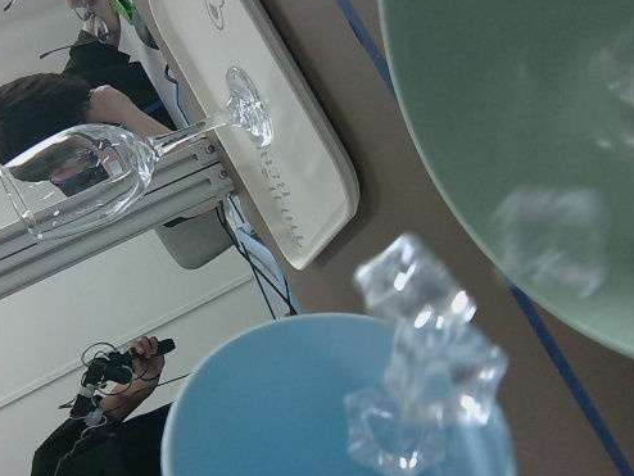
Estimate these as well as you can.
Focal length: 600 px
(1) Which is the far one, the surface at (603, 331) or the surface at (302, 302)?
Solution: The surface at (302, 302).
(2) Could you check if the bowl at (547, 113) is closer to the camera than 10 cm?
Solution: No.
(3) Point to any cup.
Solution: (266, 459)
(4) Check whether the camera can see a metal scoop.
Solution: No.
